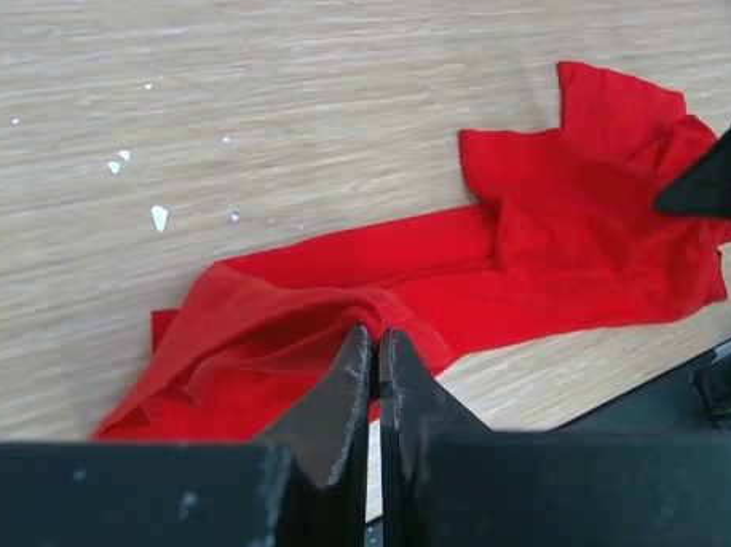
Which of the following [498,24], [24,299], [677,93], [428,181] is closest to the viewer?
[24,299]

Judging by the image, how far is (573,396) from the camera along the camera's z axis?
48.7 cm

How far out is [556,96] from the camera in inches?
21.91

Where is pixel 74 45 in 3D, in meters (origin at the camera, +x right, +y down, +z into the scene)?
(-0.184, -0.145, 0.399)

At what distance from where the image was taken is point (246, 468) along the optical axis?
3.4cm

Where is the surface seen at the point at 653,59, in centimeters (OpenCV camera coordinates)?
(29.8, -22.1, 62.6)

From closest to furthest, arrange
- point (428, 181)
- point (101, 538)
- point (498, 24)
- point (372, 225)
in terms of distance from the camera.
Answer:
point (101, 538) < point (372, 225) < point (428, 181) < point (498, 24)

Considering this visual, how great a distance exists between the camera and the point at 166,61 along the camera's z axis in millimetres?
420

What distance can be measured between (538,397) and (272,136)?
276 mm

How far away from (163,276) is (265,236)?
0.230ft

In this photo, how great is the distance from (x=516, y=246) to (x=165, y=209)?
0.246 metres

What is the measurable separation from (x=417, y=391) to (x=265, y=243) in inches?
12.92

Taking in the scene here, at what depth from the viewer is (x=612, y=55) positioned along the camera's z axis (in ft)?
1.972

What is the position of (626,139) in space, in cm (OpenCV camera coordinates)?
(24.4, -12.5, 57.0)

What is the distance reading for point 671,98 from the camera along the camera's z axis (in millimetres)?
604

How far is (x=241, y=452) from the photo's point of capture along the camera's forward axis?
0.112 feet

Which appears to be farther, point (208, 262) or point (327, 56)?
point (327, 56)

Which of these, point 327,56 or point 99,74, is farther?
point 327,56

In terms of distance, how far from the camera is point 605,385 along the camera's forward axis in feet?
1.645

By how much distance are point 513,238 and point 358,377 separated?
37.3cm

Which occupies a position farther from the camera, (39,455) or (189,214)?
(189,214)

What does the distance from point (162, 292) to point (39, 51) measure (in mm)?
168

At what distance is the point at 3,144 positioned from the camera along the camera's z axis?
369 mm
